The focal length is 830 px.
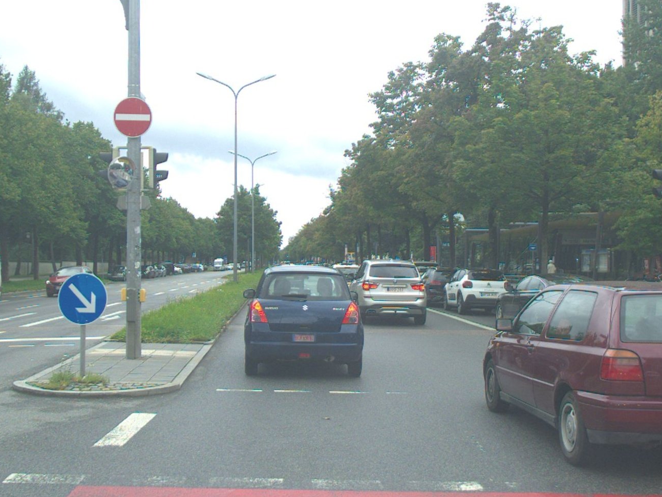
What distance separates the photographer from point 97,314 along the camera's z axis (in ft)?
32.0

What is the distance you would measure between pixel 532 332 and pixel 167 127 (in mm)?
6914

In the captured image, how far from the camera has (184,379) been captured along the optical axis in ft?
35.2

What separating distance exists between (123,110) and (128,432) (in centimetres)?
642

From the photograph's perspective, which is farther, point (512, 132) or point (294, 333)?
point (512, 132)

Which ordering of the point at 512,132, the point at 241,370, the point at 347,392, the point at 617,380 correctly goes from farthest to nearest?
the point at 512,132 > the point at 241,370 > the point at 347,392 > the point at 617,380

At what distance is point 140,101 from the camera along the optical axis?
12.6 metres

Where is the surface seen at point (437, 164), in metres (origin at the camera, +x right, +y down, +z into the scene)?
(4.40, -3.30, 34.38)

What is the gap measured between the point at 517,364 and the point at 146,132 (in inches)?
280

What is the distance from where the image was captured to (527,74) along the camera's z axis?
93.5ft

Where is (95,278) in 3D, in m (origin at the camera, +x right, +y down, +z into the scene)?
(-2.81, 0.34, 9.82)

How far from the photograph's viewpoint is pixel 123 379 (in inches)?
410

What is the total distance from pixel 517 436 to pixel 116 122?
25.6ft

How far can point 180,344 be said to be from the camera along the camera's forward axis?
49.2ft

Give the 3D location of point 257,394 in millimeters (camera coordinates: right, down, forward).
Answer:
(-882, 1676, 9947)

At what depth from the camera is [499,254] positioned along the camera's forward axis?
34523mm

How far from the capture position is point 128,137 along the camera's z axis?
495 inches

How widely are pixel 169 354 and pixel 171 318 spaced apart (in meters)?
3.25

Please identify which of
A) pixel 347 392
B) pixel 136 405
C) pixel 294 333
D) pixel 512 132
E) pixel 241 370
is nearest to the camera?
pixel 136 405

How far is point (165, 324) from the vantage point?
15917 millimetres

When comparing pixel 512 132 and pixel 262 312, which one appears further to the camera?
pixel 512 132

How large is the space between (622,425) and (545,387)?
5.36ft

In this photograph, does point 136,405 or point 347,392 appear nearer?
point 136,405
